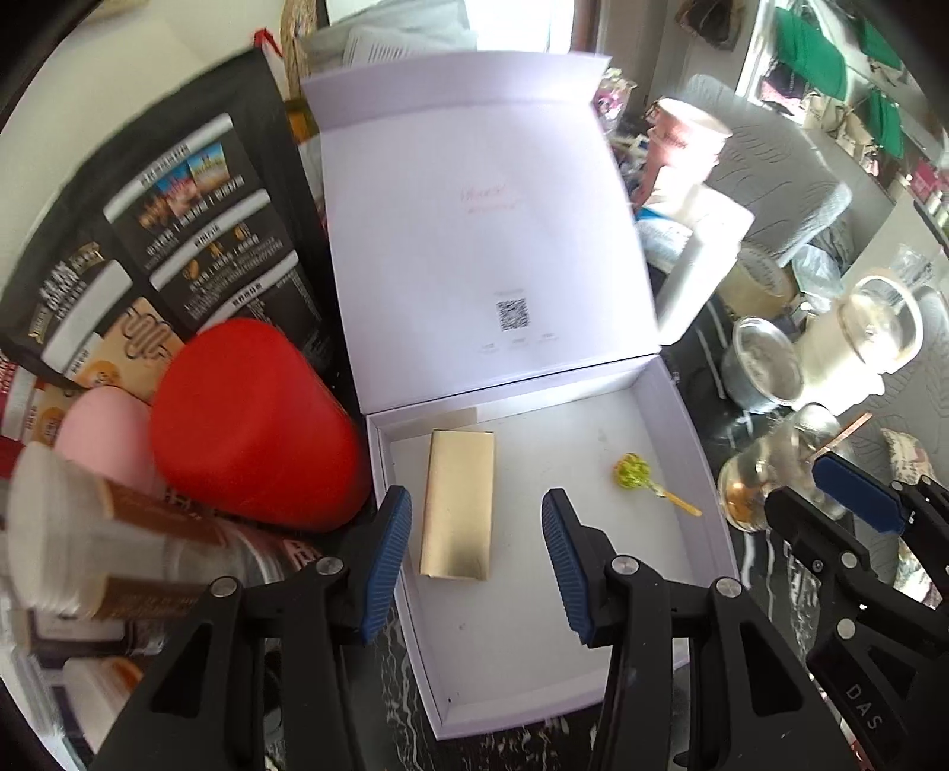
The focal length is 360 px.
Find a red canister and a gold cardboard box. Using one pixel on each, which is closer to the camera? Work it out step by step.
Red canister: pixel (252, 435), depth ≈ 13.8 cm
Gold cardboard box: pixel (456, 531), depth ≈ 22.0 cm
Compare the depths: 13.8 < 22.0
Closer to the camera: red canister
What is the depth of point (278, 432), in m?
0.147
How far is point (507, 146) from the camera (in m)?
0.220
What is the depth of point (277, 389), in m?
0.149
